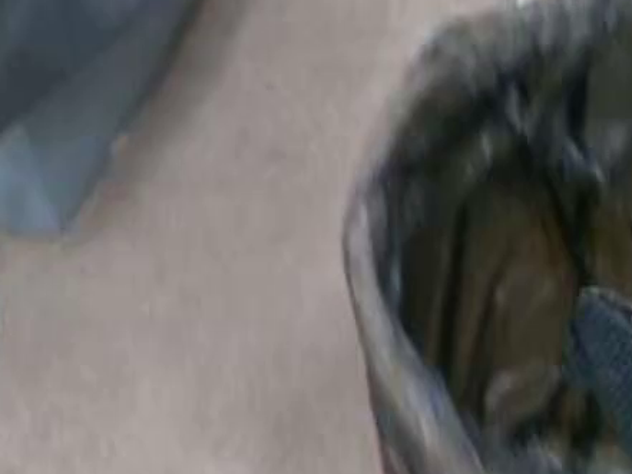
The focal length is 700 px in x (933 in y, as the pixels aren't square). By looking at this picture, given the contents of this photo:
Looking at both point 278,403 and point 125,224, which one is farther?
point 125,224

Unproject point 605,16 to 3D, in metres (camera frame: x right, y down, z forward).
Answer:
(0.136, -0.078, 0.361)

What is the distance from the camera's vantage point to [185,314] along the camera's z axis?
2.109 ft

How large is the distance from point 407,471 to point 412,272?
134 millimetres

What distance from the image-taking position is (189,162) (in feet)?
2.549

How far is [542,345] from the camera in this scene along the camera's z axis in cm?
47.5

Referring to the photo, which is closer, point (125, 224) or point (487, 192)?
point (487, 192)

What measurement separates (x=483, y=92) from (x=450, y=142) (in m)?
0.025

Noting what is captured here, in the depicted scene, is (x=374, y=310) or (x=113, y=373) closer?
(x=374, y=310)

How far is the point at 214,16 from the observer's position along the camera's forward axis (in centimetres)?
95.1

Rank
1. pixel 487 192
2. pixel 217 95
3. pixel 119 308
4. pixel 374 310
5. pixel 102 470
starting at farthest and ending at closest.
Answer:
pixel 217 95
pixel 119 308
pixel 102 470
pixel 487 192
pixel 374 310

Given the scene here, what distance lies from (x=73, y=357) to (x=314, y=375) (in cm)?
22.5

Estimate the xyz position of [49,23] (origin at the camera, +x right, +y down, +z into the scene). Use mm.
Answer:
(-232, -139, 591)

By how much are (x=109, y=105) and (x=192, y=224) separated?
0.155 metres

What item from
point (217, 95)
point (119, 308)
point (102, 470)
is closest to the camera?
point (102, 470)

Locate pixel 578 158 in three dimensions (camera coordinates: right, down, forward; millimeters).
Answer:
(136, -30, 395)

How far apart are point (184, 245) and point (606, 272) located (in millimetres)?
404

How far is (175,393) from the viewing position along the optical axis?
591 millimetres

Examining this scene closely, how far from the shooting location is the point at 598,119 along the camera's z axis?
38.3cm

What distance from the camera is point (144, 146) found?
801 millimetres

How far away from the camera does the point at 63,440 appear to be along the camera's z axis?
1.872ft

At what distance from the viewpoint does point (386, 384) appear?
24.5 centimetres

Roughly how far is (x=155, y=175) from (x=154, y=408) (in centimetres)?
25.1
